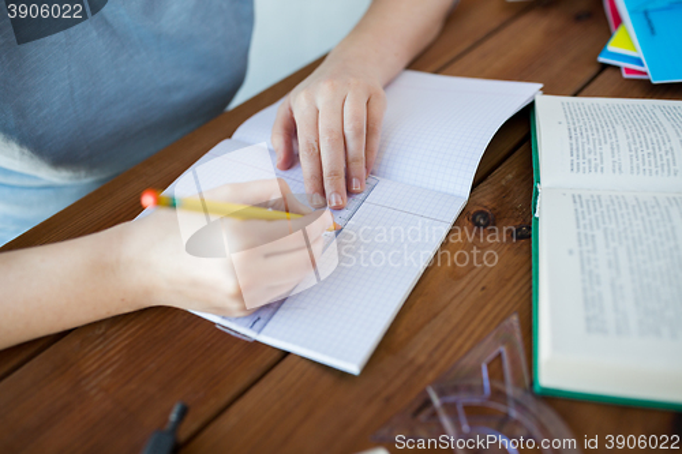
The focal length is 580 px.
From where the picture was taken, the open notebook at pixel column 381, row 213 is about 47.1 centimeters away.
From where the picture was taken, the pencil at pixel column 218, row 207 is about 43.4 centimeters away.
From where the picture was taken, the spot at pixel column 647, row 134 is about 47.5 centimeters away.
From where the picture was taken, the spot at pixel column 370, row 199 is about 48.6 centimeters away.
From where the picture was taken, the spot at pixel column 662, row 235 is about 39.4 centimeters away.
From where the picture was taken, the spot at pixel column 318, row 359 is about 38.5 centimeters away.
